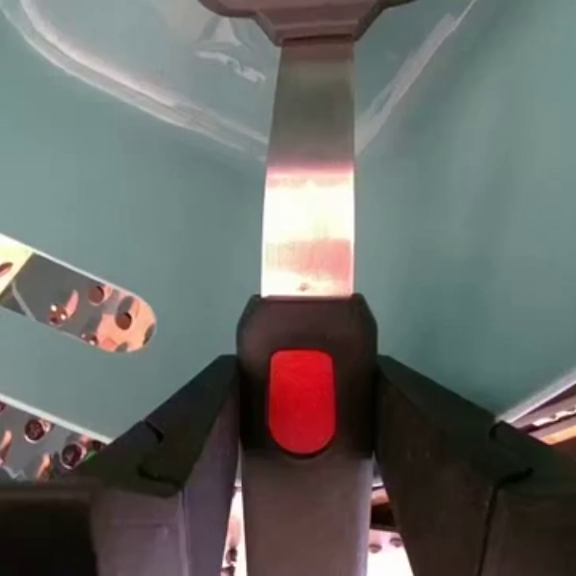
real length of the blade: 50 mm
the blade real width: 16 mm
